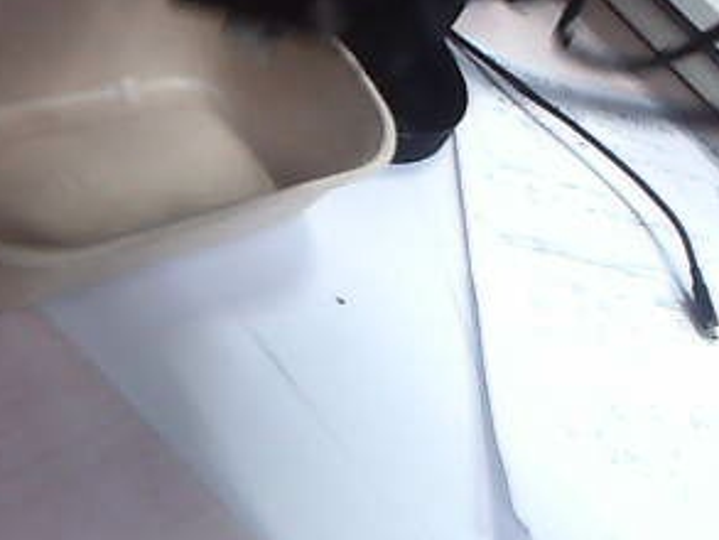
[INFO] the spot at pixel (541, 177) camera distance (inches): 20.3
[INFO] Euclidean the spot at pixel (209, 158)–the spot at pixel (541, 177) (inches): 6.7
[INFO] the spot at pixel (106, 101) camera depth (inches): 16.3
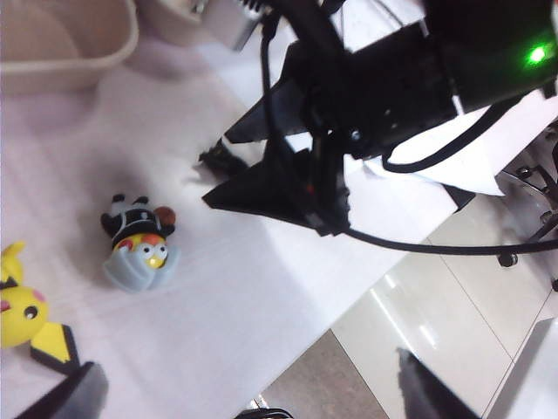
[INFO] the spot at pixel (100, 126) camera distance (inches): 10.8
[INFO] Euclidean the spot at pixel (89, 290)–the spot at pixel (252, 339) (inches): 4.2
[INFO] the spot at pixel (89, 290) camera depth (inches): 9.1
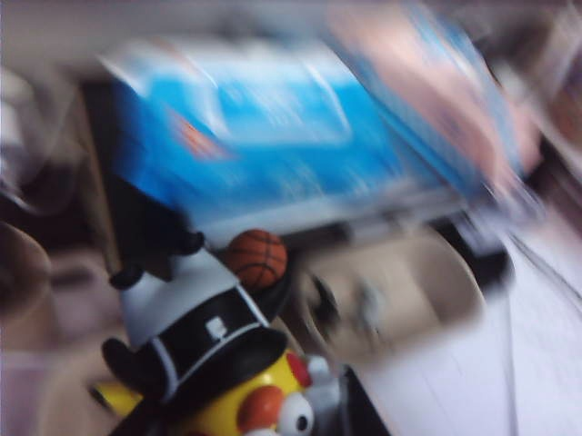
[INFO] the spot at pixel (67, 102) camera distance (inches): 13.4
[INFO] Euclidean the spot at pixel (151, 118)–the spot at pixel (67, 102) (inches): 4.5
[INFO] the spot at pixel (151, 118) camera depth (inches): 10.9
